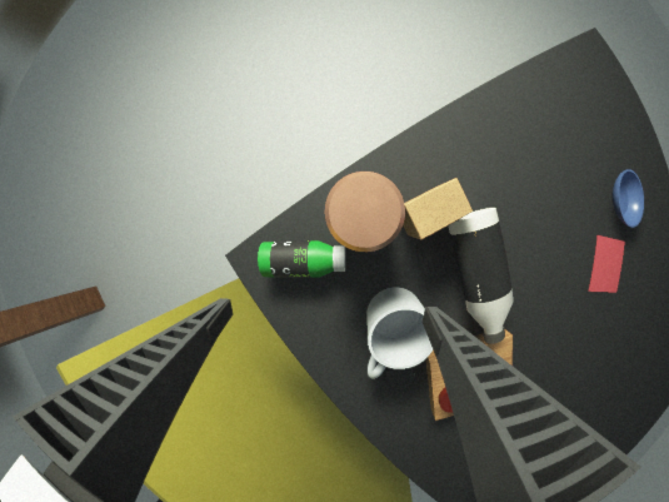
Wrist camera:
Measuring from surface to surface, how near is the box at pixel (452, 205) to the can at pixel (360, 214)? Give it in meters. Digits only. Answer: 0.006
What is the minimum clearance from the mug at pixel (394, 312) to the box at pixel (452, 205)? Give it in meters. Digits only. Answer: 0.068
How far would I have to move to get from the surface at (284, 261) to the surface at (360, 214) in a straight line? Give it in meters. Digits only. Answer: 0.127
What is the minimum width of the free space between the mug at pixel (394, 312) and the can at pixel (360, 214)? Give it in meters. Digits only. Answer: 0.066
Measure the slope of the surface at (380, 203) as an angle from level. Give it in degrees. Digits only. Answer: 0
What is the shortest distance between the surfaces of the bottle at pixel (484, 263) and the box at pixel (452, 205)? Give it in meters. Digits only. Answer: 0.005
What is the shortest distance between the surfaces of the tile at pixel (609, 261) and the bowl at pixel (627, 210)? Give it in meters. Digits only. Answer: 0.033
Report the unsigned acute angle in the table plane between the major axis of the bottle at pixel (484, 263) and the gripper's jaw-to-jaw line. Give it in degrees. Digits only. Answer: 72
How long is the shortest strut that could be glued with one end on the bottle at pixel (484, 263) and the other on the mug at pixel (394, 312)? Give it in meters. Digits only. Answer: 0.054
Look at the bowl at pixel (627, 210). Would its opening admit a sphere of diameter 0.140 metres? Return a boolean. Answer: False
